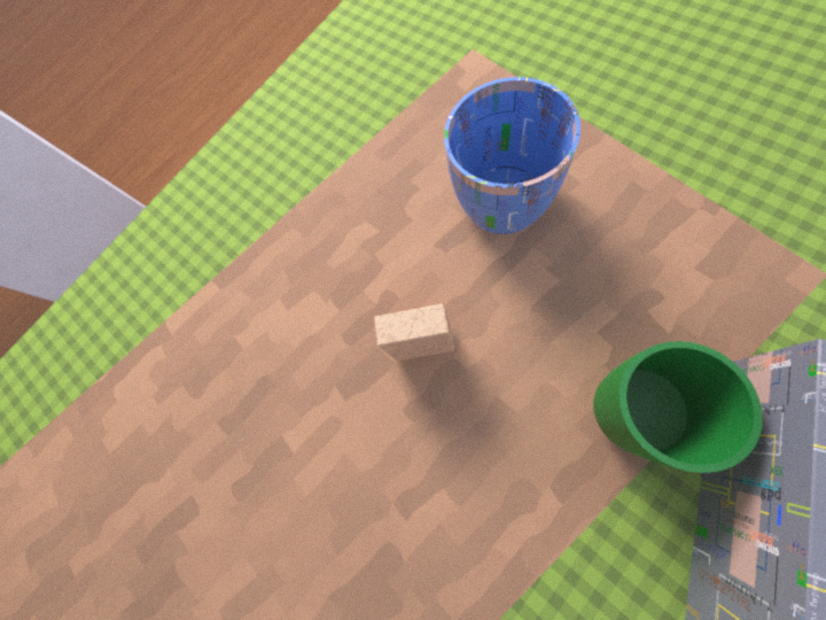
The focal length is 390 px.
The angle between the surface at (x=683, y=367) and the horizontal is 87°.
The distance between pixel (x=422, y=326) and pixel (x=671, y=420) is 18.0 cm.
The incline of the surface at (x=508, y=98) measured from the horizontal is 89°.
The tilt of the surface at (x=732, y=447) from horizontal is 89°.
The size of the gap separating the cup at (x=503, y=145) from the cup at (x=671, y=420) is 11.7 cm.
